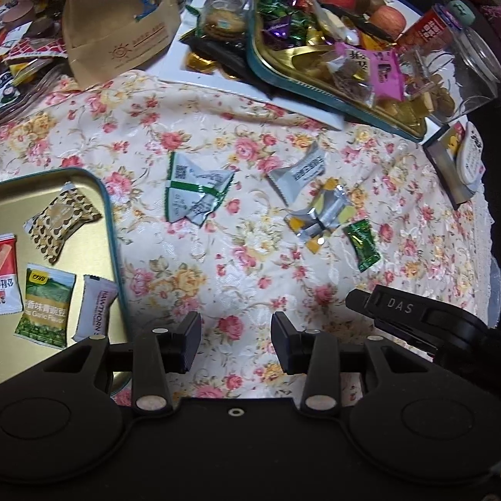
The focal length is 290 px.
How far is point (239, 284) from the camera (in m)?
0.277
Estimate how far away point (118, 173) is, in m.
0.258
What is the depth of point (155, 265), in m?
0.259
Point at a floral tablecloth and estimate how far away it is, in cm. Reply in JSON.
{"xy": [195, 127], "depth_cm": 28.2}
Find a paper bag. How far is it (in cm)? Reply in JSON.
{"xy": [126, 39], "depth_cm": 22.1}
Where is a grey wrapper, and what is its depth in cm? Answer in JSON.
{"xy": [298, 173], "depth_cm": 28.3}
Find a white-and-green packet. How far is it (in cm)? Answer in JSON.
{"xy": [195, 192], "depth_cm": 24.3}
